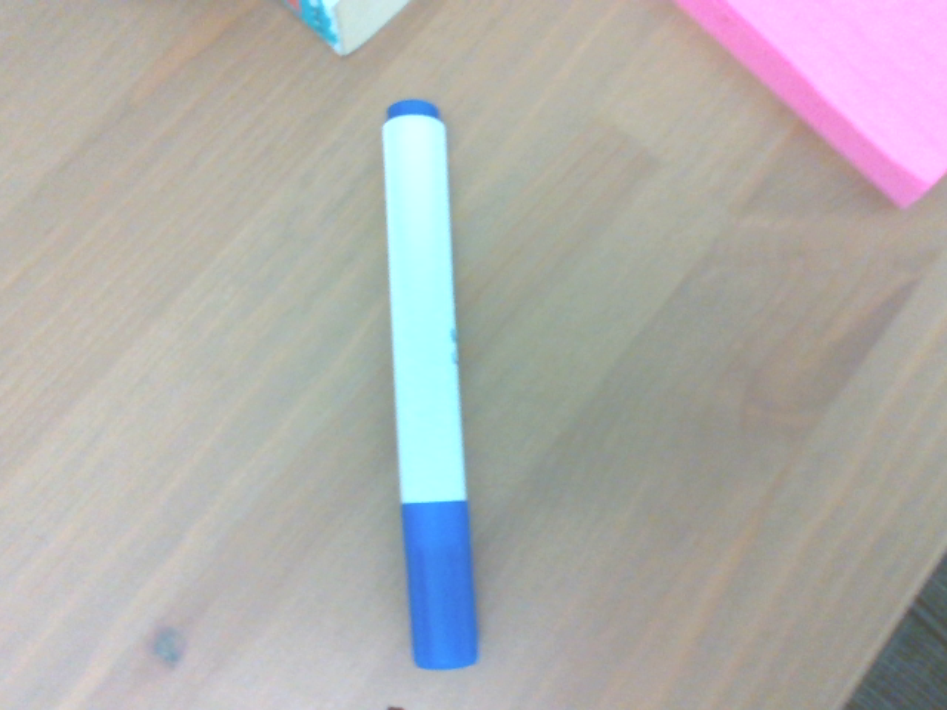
To grasp the marker, what opening width is needed in inches?
0.6
Depth reading at the marker in inches?
8.2
What does the marker measure lengthwise in inches?
5.2
